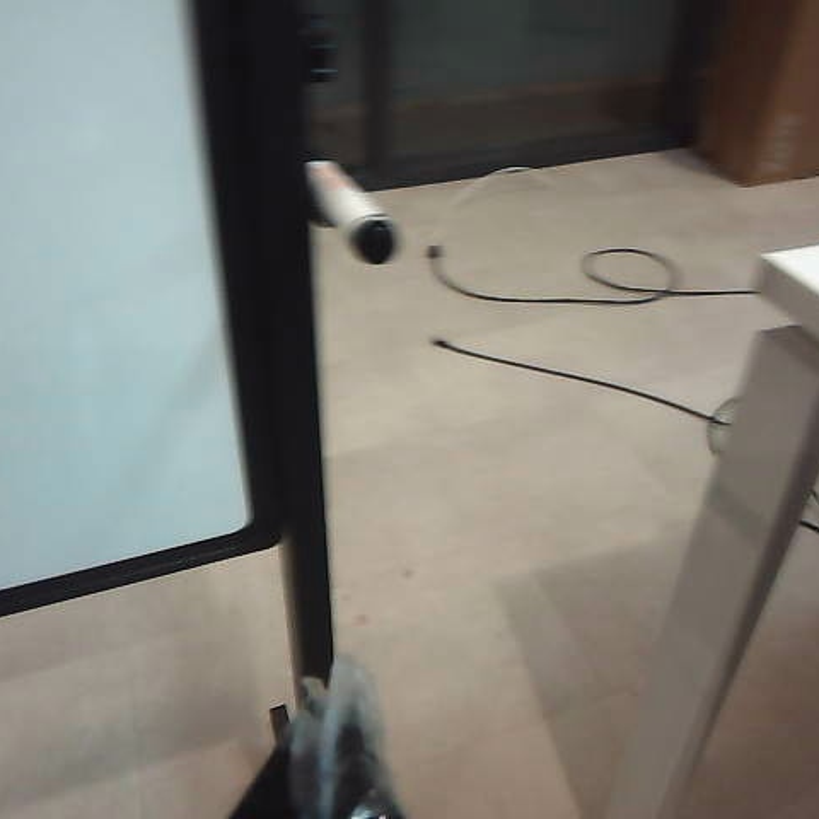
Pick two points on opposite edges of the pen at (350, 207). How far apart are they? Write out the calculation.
Real size ≈ 1.8 cm
Edges: (331, 227), (365, 193)
Size in the image = √((365 − 331)² + (227 − 193)²) = 48 px
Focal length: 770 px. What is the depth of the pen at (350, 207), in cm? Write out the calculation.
Depth = focal length × real size / size in the image = 770 × 1.8 / 48 = 28.9 cm
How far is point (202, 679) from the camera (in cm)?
110.3
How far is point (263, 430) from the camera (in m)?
0.351
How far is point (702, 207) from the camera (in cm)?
236.7
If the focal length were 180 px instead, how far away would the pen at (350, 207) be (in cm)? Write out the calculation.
Depth = focal length × real size / size in the image = 180 × 1.8 / 48 = 6.8 cm
